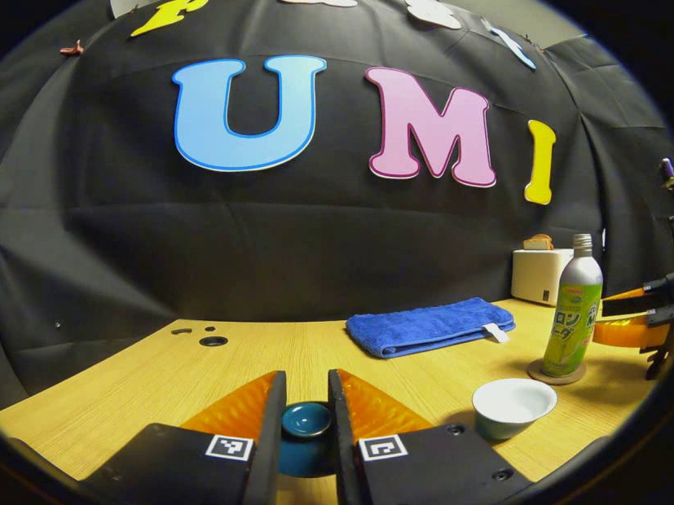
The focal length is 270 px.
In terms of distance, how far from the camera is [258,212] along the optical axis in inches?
18.84

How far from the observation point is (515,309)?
0.56m

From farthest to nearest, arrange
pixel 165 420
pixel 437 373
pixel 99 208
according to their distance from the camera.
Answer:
pixel 99 208, pixel 437 373, pixel 165 420

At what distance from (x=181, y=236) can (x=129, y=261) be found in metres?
0.15

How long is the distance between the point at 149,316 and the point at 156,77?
635mm

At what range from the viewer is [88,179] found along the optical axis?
352 millimetres

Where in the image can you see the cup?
[513,407]

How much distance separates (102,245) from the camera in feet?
1.30

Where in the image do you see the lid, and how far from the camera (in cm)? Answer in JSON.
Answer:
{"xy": [306, 425], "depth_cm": 9.4}

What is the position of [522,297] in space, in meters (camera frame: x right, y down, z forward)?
(0.560, 0.148, 0.624)

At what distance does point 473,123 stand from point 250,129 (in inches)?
20.79

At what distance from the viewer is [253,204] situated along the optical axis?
18.59 inches

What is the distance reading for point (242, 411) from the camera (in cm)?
8.7

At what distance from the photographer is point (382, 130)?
484 millimetres

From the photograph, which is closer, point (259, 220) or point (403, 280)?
point (259, 220)

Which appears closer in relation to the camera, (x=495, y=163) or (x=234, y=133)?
(x=234, y=133)

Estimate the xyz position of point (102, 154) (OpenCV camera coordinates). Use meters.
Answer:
(-0.497, -0.249, 0.352)

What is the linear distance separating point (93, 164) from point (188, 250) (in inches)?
13.26

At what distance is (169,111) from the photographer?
37.6cm
